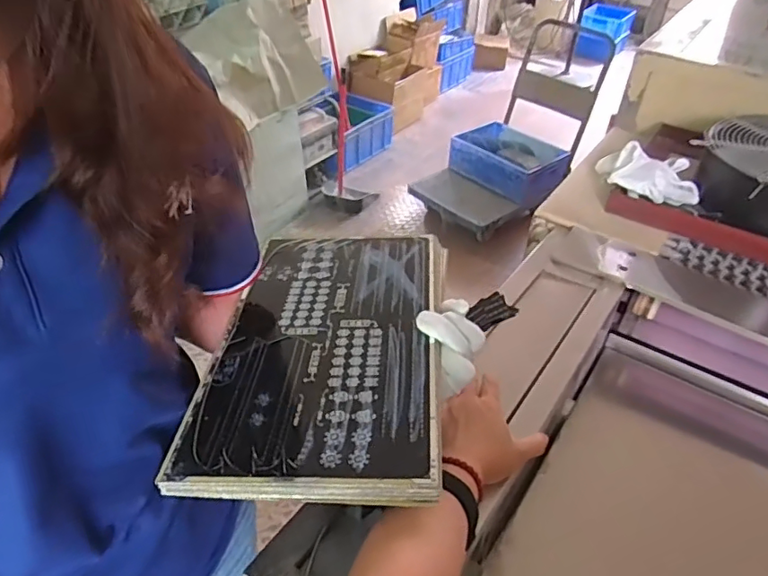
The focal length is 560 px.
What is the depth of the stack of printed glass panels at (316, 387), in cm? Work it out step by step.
Edge pixels: (155, 478), (440, 478)
Physical size ≈ 26.2 cm
Size in pixels = 440 − 155 = 285 px
Depth = focal length × physical size ÷ size in pixels = 560 × 26.2 ÷ 285 = 51.5 cm
